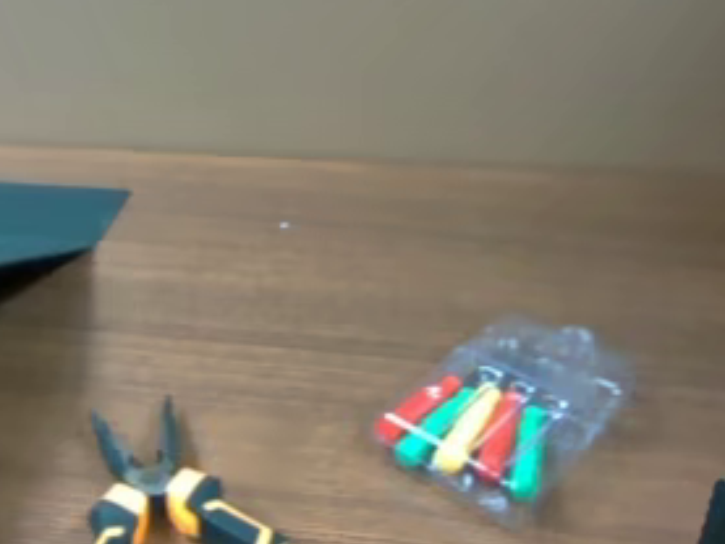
- The screwdriver pack width in centimeters?
= 7.0
- From this vantage point, how far off is the screwdriver pack in centimeters?
= 36.5
- distance from camera to the pliers in centimeters?
= 32.4
